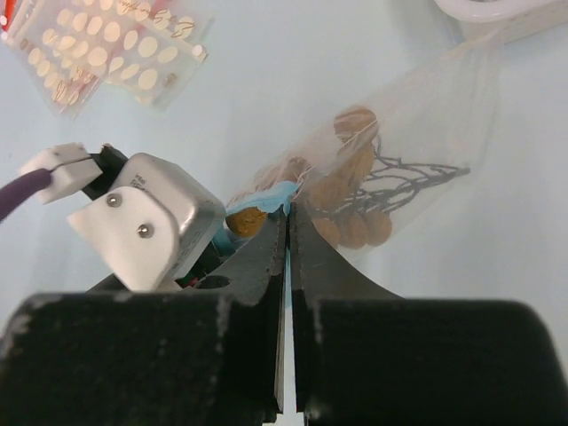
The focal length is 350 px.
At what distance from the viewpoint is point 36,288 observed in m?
0.465

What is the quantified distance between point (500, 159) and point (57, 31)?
0.666 meters

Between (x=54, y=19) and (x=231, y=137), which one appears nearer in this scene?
(x=231, y=137)

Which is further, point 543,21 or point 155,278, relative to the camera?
point 543,21

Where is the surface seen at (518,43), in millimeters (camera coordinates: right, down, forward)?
(212, -106, 331)

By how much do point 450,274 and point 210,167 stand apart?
278mm

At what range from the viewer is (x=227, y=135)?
1.393 feet

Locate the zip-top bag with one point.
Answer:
(416,124)

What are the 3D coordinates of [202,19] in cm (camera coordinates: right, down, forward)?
(-11.2, -19.3, 49.6)

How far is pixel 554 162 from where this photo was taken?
0.295 metres

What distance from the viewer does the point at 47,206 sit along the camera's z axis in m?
0.501

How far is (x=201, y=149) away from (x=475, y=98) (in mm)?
296

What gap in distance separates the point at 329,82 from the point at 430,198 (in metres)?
0.164

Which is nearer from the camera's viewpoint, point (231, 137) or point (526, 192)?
point (526, 192)

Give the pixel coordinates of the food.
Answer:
(355, 226)

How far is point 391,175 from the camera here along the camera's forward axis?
1.045 feet

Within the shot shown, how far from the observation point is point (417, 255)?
311 millimetres

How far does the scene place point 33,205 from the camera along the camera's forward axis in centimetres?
51.3

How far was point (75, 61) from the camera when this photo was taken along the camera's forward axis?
1.837ft
